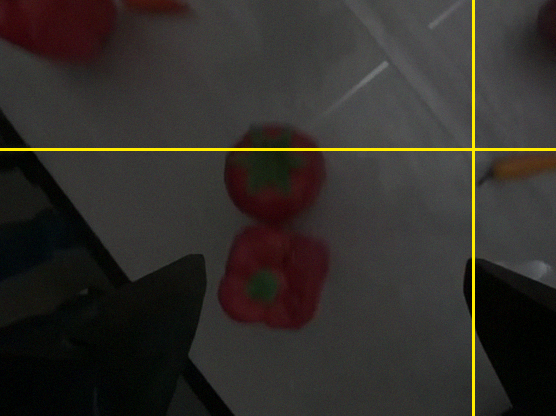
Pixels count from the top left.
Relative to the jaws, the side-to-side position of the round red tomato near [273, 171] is 0.028 m to the left.
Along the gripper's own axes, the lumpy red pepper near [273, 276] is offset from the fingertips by 0.028 m to the left, 0.069 m down and 0.108 m forward.
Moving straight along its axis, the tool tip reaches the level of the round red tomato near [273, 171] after 0.133 m.
